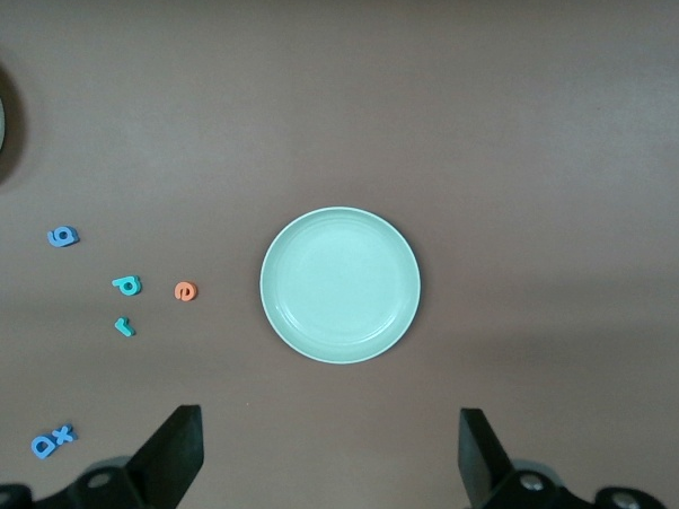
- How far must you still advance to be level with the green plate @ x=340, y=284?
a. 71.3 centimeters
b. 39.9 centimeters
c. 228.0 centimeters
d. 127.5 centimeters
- b.
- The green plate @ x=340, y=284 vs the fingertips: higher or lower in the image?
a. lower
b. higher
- b.
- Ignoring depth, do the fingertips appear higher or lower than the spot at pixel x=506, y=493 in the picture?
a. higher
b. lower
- a.
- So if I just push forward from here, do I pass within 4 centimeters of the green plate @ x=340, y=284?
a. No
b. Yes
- b.
